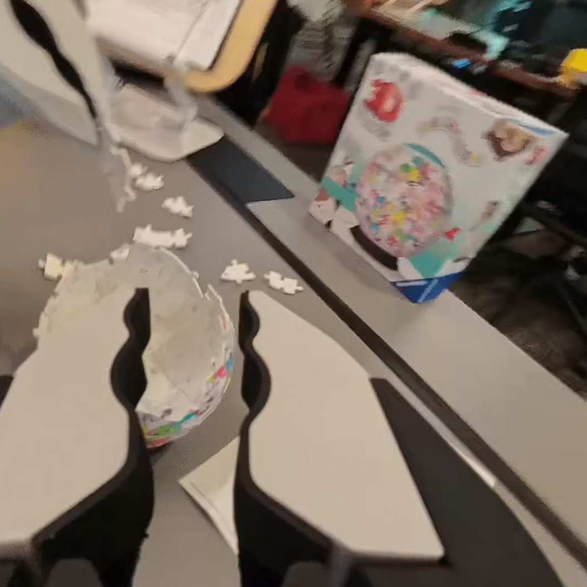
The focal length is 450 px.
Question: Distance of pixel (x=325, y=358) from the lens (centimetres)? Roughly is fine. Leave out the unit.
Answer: 10

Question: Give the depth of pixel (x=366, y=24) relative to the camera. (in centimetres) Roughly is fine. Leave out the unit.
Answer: 278

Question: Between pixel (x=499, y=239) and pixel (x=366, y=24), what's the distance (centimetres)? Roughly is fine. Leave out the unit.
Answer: 142

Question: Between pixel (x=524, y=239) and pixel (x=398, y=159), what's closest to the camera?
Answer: pixel (x=398, y=159)

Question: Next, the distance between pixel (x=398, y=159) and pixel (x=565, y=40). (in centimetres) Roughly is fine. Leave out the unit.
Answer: 294

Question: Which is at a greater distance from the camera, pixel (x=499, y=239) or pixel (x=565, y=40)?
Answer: pixel (x=565, y=40)

